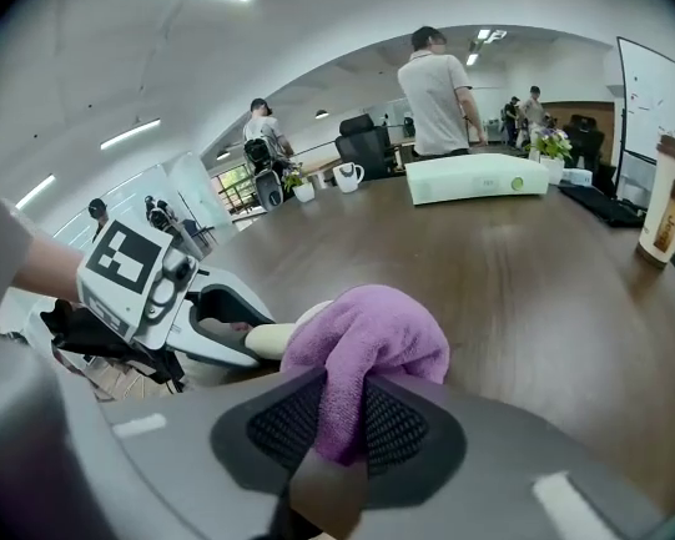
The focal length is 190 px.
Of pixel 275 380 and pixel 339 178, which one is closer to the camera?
pixel 275 380

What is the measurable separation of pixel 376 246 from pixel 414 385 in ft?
0.85

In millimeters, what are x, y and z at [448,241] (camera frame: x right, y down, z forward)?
(170, -45, 262)

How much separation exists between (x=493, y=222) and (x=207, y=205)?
5.96 m

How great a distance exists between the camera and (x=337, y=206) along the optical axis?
1.839 feet

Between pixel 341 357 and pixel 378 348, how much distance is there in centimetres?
2.0

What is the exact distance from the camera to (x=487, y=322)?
14.8 centimetres

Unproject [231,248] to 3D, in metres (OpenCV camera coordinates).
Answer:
(-0.354, -0.072, 0.586)

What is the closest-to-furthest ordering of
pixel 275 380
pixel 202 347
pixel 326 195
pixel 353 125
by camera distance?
pixel 275 380
pixel 202 347
pixel 326 195
pixel 353 125

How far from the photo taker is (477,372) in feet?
0.39

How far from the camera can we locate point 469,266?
0.690 feet

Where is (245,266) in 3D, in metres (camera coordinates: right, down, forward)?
(-0.222, -0.010, 0.430)

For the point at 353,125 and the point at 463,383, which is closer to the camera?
the point at 463,383

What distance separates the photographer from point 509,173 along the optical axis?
0.28 meters

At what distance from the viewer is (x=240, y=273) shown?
408 mm

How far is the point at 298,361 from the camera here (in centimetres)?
11.1

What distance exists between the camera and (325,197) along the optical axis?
0.69 m

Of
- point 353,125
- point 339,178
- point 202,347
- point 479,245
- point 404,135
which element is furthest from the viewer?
point 404,135

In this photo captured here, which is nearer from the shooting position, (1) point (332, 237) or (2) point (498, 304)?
(2) point (498, 304)

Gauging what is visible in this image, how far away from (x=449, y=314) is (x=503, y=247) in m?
0.15

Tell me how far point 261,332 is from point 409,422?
17.2cm

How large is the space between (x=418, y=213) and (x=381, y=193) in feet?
0.68

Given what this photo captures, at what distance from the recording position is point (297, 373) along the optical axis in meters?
0.09
